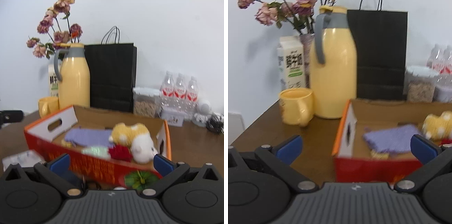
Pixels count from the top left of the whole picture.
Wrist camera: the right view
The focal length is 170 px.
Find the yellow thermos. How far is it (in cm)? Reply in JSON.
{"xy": [333, 76], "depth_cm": 44.7}
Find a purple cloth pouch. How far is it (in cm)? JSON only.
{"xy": [390, 139], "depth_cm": 36.8}
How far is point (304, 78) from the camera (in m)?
0.56
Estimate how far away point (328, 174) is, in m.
0.28
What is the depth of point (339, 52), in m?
0.43
